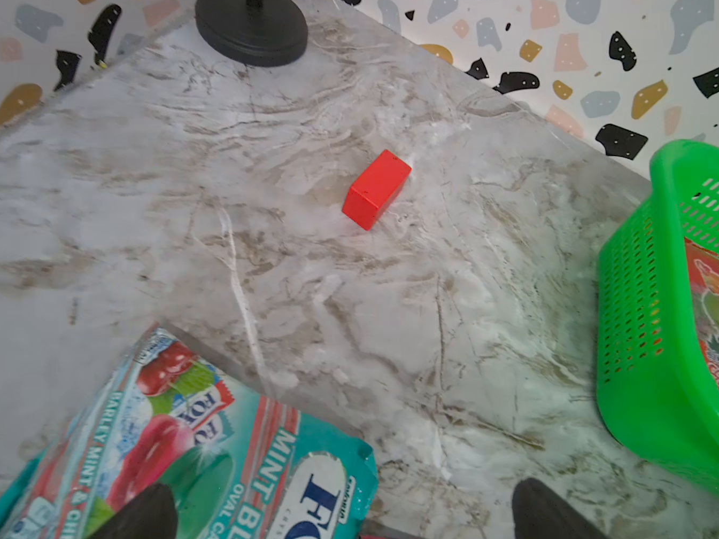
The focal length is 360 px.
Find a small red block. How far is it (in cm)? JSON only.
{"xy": [375, 187], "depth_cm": 27.8}
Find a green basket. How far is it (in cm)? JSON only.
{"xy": [718, 201], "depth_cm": 30.4}
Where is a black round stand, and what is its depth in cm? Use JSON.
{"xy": [250, 23], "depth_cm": 34.4}
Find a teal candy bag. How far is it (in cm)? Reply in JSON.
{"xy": [272, 481], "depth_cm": 17.7}
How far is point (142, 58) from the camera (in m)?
0.316
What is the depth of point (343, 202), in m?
0.302
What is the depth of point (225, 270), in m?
0.249
